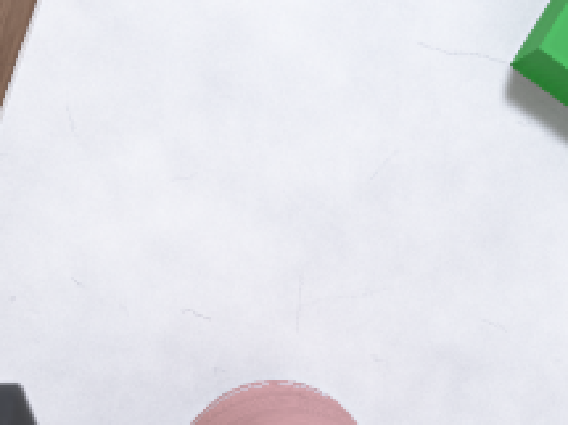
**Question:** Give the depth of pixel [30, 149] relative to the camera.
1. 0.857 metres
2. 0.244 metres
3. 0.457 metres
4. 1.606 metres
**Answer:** 2

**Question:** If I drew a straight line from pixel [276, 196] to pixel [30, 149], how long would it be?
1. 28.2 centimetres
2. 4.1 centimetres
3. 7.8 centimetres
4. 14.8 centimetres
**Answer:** 3

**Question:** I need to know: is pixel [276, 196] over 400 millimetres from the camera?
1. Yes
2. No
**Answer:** 2

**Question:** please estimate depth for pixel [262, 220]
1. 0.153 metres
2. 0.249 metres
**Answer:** 2

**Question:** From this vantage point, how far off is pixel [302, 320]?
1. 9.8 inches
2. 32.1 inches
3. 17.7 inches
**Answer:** 1

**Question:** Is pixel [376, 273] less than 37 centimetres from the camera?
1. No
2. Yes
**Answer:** 2

